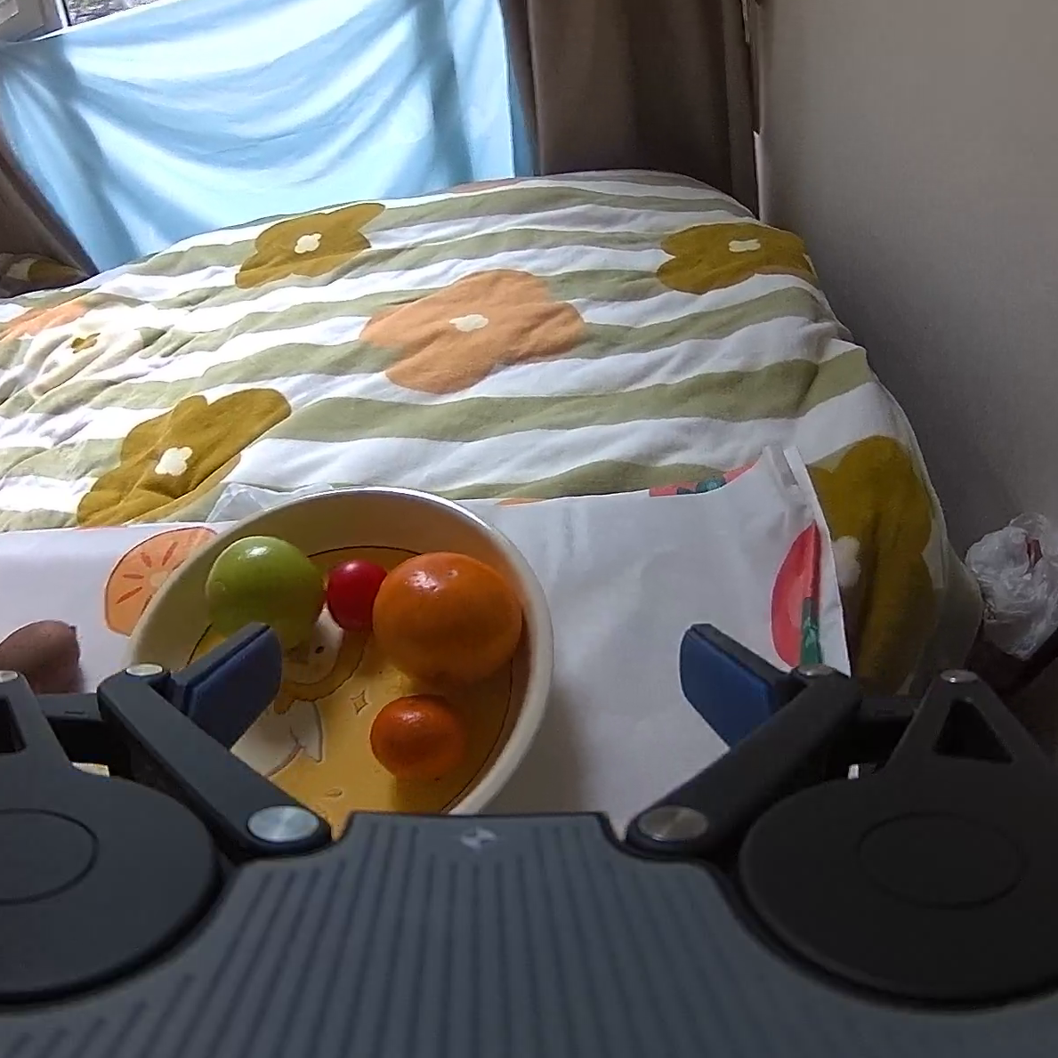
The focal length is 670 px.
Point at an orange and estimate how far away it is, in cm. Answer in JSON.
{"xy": [445, 612], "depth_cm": 25.7}
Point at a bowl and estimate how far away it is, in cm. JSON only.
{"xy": [306, 741], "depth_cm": 27.4}
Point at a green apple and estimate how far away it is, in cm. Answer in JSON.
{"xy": [262, 580], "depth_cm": 28.7}
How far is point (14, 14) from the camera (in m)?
1.083
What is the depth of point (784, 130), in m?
1.057
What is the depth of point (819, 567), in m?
0.267
